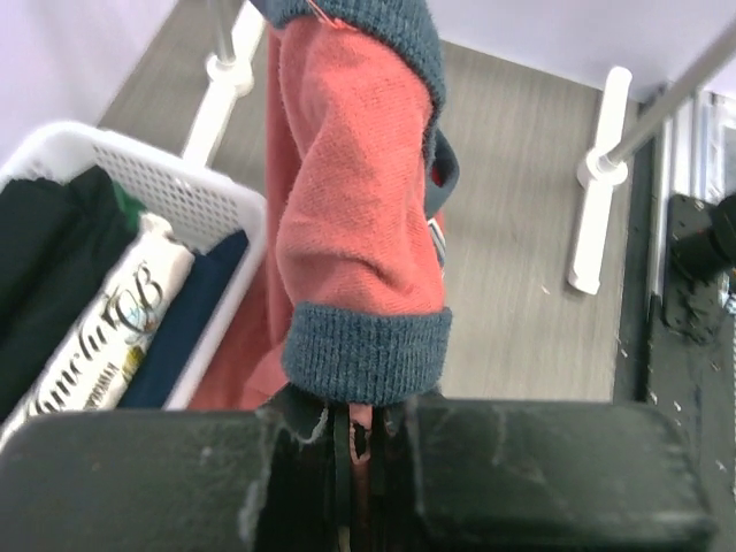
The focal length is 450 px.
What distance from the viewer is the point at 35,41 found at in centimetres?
45.2

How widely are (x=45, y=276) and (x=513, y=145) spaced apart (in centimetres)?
57.5

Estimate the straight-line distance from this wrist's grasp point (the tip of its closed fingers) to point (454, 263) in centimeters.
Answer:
42.2

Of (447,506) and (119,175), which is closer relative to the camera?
(447,506)

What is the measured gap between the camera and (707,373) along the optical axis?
0.534m

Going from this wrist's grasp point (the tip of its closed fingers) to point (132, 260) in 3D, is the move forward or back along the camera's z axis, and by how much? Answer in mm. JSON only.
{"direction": "forward", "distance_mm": 264}

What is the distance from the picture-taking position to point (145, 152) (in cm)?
44.8

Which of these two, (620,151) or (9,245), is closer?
(9,245)

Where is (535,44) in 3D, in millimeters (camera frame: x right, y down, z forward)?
(255, -359, 687)

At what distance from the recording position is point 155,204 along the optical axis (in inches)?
19.61

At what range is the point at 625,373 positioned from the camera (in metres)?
0.537

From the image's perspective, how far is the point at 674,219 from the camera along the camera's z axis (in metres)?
0.602

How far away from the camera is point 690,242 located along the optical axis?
558 mm

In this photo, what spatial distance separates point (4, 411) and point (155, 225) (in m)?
0.203

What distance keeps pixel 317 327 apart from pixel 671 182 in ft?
2.350

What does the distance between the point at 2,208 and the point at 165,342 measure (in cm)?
18.5

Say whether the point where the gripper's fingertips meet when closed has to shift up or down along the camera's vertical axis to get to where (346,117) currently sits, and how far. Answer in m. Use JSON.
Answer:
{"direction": "up", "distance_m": 0.044}

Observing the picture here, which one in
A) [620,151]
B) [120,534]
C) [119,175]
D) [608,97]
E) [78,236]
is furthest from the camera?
[608,97]

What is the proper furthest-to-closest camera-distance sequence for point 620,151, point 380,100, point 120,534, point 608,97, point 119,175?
1. point 608,97
2. point 620,151
3. point 119,175
4. point 380,100
5. point 120,534

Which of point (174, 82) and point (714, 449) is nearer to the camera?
point (714, 449)

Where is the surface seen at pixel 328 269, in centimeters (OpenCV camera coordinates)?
(-0.7, -0.2, 8.1)

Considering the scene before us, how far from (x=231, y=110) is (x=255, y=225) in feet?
0.774

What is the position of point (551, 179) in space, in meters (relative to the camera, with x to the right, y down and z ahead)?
(0.249, -0.135, 0.615)

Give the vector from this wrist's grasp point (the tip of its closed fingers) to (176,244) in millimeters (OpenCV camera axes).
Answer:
(-178, -50, 274)

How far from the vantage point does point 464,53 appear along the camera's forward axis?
2.230 ft

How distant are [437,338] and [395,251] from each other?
0.022 m

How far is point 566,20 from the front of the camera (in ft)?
2.154
